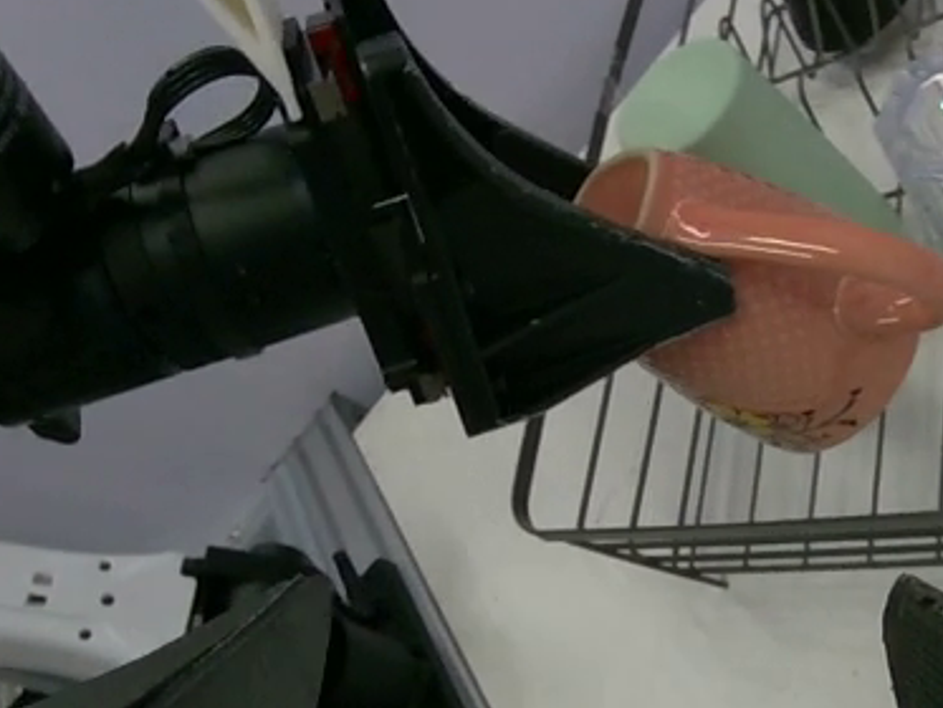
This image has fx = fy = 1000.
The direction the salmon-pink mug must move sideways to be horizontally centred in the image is left.
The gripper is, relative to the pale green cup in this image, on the left.
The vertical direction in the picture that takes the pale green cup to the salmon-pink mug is down.
